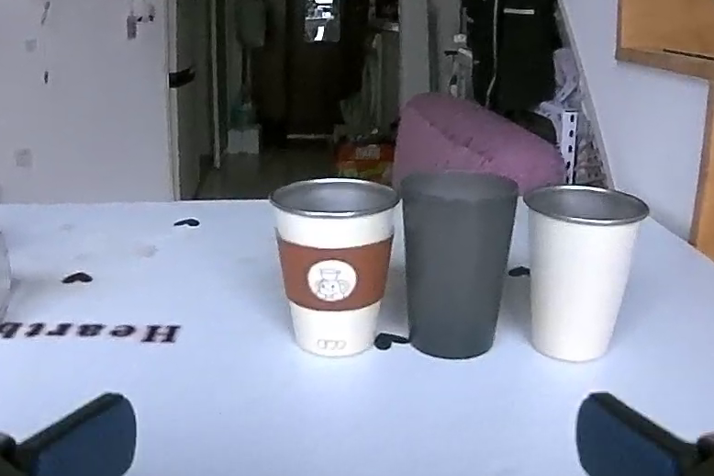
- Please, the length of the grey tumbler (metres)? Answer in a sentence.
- From one end to the other, the grey tumbler is roughly 0.122m.
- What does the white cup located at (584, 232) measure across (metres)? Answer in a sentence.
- Width-wise, the white cup located at (584, 232) comes in at 0.062m.
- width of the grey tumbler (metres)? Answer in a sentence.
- In reality, the grey tumbler is 0.062m wide.
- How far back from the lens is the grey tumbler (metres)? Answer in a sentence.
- In this image, the depth of the grey tumbler is roughly 0.401m.
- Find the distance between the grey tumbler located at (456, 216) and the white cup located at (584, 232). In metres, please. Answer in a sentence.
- Measured point to point, the grey tumbler located at (456, 216) and the white cup located at (584, 232) are 0.077m apart.
